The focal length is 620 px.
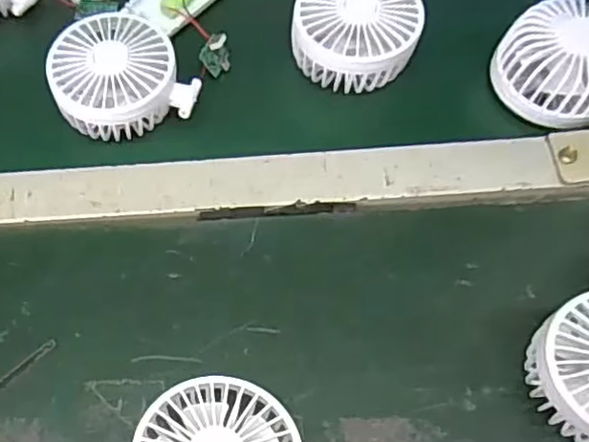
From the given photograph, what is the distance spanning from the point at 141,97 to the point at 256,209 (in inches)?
4.28

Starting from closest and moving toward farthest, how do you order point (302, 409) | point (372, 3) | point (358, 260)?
point (302, 409), point (358, 260), point (372, 3)

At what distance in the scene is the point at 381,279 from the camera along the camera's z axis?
41.5cm

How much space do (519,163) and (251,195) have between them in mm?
180

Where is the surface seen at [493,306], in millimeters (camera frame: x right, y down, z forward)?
(123, 57, 416)

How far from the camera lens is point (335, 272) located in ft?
1.361

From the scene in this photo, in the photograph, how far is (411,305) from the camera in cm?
40.9

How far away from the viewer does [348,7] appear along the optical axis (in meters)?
0.473

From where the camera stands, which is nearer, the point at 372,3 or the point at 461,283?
the point at 461,283

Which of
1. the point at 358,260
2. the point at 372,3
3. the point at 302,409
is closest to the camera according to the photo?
the point at 302,409

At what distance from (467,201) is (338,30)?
0.483 feet

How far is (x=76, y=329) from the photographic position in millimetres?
371

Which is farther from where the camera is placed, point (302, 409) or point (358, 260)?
point (358, 260)

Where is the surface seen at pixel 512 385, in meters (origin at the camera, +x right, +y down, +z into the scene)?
(0.126, 0.099, 0.384)

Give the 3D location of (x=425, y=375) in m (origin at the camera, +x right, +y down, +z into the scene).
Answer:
(0.078, 0.095, 0.386)

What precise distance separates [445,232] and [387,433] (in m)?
0.148

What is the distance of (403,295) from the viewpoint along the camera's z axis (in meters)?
0.412

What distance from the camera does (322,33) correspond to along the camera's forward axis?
0.463 meters

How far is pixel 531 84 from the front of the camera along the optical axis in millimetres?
477

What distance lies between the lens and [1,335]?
14.22 inches

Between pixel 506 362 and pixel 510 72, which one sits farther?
pixel 510 72

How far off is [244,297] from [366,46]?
0.193 metres

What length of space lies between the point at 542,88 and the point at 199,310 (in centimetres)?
27.6
